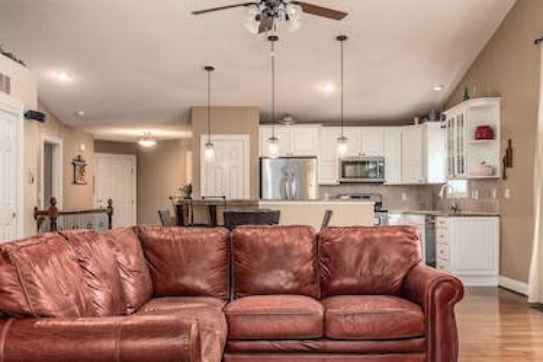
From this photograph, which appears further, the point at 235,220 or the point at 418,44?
the point at 418,44

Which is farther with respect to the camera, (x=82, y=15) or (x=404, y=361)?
(x=82, y=15)

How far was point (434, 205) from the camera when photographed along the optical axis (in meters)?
10.1

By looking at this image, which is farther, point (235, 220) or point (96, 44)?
point (96, 44)

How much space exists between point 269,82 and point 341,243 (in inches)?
220

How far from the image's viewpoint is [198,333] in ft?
6.84

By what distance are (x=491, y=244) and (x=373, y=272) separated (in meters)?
4.19

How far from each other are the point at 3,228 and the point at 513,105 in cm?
592

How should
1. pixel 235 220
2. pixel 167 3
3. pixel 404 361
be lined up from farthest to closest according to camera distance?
1. pixel 167 3
2. pixel 235 220
3. pixel 404 361

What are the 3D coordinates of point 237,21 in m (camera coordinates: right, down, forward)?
(-0.41, -1.95, 7.39)

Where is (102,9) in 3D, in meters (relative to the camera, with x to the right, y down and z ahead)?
(-1.97, -1.99, 7.12)

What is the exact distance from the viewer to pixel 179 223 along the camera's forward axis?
25.0 feet

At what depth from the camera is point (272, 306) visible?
3282 millimetres

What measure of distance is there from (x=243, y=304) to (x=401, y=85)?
21.3 ft

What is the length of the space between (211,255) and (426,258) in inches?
222

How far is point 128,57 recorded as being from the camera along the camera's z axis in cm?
833

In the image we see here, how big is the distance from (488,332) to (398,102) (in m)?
5.73

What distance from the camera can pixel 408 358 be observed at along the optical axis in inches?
125

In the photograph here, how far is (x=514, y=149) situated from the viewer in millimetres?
6890

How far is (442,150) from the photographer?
9.60 meters

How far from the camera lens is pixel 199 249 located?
12.6 feet

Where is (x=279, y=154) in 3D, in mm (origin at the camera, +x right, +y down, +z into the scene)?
(142, -429, 9889)

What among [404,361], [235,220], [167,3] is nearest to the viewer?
[404,361]
